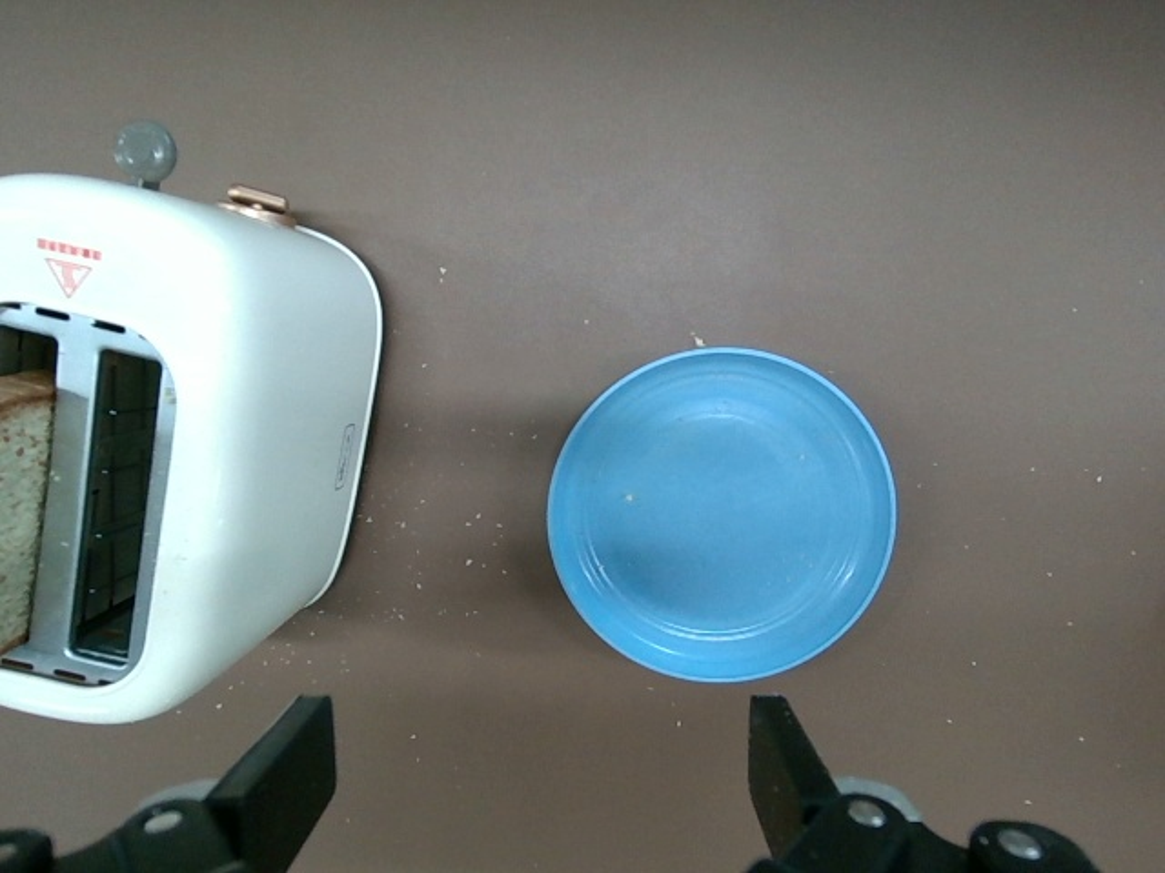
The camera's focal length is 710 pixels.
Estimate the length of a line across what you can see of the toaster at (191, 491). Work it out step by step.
True size ≈ 20.5 cm
Opposite edges: (191, 202), (191, 695)
Apparent size = 695 − 202 = 493 px
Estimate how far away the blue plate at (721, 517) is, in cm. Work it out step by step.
True size ≈ 19.8 cm
Opposite edges: (548, 514), (894, 514)
Apparent size = 894 − 548 = 346 px
Distance from the camera = focal length × true size / apparent size = 710 × 19.8 / 346 = 40.6 cm
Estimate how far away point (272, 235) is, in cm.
31.5
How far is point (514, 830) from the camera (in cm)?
47.1
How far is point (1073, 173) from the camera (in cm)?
39.0
